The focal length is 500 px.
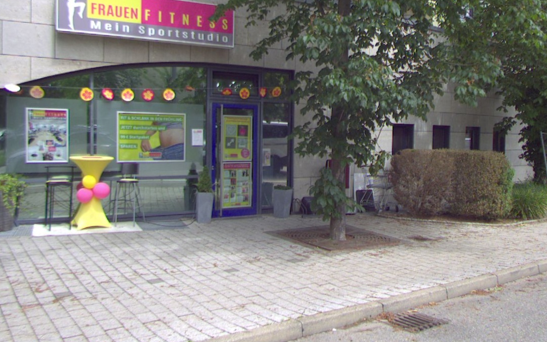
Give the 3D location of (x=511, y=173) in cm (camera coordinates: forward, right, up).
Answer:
(1499, 833, -9)

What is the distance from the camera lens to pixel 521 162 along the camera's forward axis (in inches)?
605

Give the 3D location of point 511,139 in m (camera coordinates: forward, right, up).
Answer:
(14.84, 8.28, 0.94)

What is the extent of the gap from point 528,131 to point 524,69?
1.53m

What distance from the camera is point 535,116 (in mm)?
11300

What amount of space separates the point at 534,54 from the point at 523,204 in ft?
10.5

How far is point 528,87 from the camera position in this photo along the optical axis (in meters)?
12.0

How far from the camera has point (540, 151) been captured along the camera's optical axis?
12544mm

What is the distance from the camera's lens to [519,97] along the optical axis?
485 inches

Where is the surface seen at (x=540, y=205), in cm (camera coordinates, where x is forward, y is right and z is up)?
(1054, 652, -74)

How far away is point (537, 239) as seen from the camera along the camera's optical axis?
823 cm

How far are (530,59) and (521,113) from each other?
2229mm

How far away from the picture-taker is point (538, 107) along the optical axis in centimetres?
1174

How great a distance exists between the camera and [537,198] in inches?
415

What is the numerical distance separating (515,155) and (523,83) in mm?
4201

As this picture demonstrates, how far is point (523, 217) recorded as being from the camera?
10642mm
